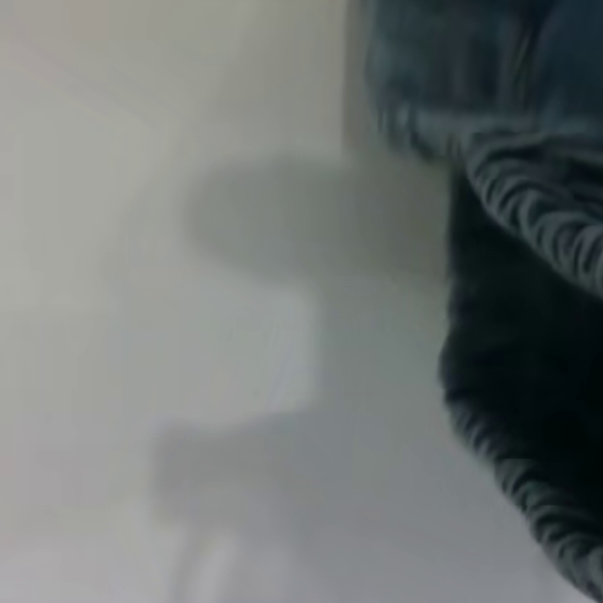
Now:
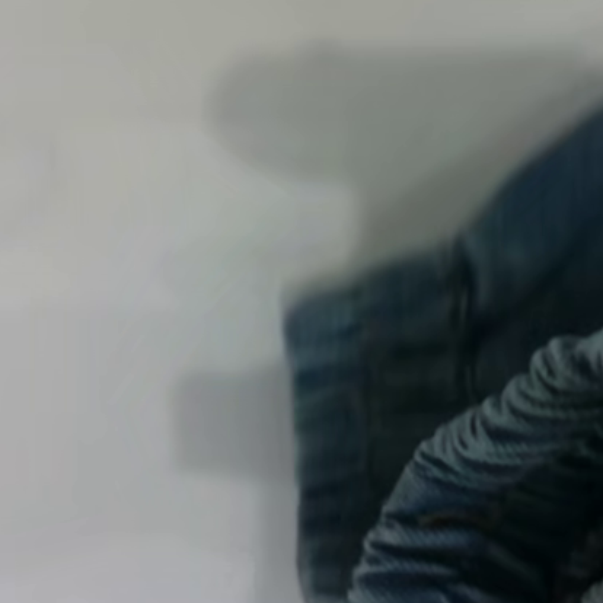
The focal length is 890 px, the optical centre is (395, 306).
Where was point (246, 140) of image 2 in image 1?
out of view
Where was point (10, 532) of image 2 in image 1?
[79, 12]
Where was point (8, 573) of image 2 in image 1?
[72, 50]
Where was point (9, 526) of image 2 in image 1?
[78, 7]
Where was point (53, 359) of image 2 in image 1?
out of view
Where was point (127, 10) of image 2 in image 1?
out of view
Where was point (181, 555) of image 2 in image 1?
[231, 55]
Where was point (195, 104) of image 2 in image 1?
out of view
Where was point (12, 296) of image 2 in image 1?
out of view
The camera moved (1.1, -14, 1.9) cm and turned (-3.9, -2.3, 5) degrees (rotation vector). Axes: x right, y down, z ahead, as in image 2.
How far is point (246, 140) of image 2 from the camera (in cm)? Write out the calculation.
Match in image 1: out of view, so can't triangulate
Estimated depth ≈ 21.2 cm
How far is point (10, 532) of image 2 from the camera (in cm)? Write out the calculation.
Match in image 1: (79, 12)
Lens distortion: small
With the camera's turn undone = (79, 12) rotated by (3.9, 2.3, -5) degrees = (84, -24)
Parallax in y = -24 − 532 = -556 px
Pixels from centre = -24 − 306 = -330 px
Depth = (focal length × move down − pixels from centre × move ahead) ÷ parallax = (890 × (-14) − (-330) × 1.9) ÷ (-556) = (-12460 − (-627)) ÷ (-556) = -11833 ÷ (-556) = 21.3 cm
